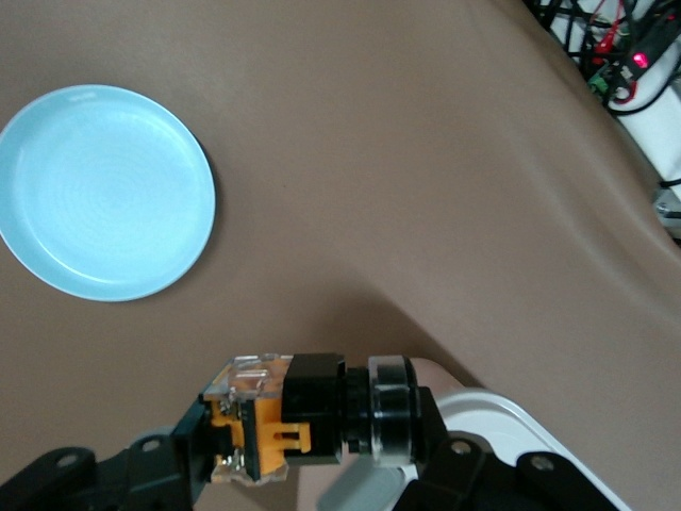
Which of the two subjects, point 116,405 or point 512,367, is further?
point 512,367

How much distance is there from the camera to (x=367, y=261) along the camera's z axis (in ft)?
1.36

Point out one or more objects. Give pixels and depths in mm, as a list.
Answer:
- blue plate (102,193): 368 mm
- orange switch (275,416): 123 mm

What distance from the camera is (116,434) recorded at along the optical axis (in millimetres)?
407

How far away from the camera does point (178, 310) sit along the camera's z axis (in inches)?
15.65

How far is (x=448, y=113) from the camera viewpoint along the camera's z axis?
0.40 metres

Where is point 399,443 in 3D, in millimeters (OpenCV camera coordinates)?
(17, 56, 125)

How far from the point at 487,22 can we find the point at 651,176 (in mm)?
249

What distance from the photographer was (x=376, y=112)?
395 mm

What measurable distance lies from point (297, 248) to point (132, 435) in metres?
0.25

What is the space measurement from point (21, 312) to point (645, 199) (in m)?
0.64

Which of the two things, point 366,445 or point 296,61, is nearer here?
point 366,445

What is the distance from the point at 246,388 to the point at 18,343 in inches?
14.74

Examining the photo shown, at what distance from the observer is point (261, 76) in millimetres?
376

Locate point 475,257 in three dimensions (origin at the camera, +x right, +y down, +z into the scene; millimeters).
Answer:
(137, -3, 429)

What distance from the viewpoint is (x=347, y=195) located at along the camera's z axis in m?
0.40

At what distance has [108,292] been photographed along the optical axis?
37.5cm

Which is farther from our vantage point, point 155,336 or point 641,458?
point 641,458
